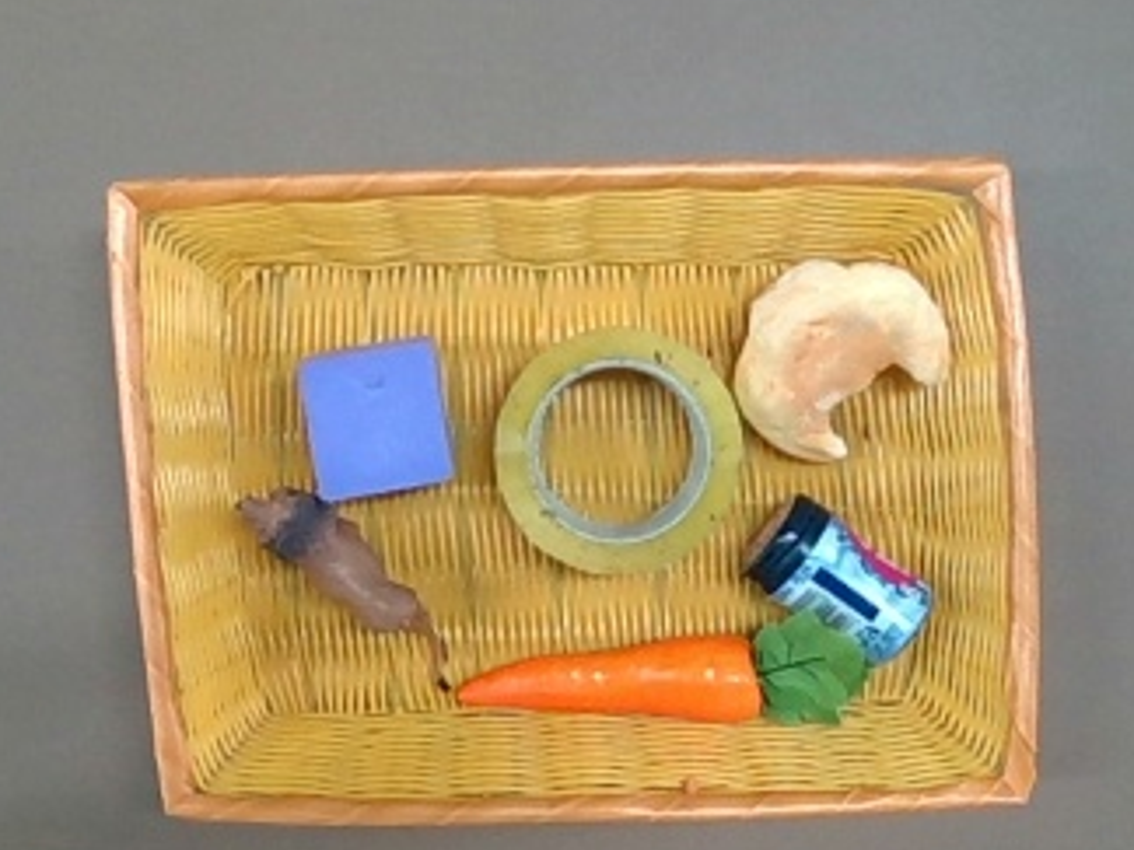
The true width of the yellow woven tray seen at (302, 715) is 39.7 cm.
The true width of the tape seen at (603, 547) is 11.3 cm.
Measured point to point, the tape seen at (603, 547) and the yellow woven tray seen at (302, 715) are 16.8 cm apart.
